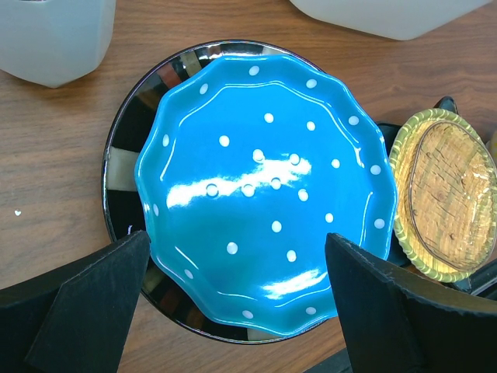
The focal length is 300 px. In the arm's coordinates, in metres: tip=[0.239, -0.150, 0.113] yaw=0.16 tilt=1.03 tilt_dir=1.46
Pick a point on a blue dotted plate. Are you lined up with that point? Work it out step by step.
Blue dotted plate: at (262, 157)
Spot straight below the gripper: (205, 236)
Gap right in the image: about 0.042 m
Gap up in the image: about 0.057 m
Image right, in the arm's axes = (cos(yaw), sin(yaw)) = (cos(0.16), sin(0.16)) = (0.987, 0.159)
Image up, in the arm's axes = (-sin(yaw), cos(yaw)) = (-0.159, 0.987)
Move = gap right * image right + gap up * image up = 0.042 * (0.987, 0.159) + 0.057 * (-0.159, 0.987) = (0.032, 0.063) m
New position = tip + move = (0.239, -0.150) + (0.032, 0.063) = (0.271, -0.087) m
Distance to move = sqrt(0.032^2 + 0.063^2) = 0.071 m
Lined up (within 0.02 m)? 0.071 >= 0.02, so no
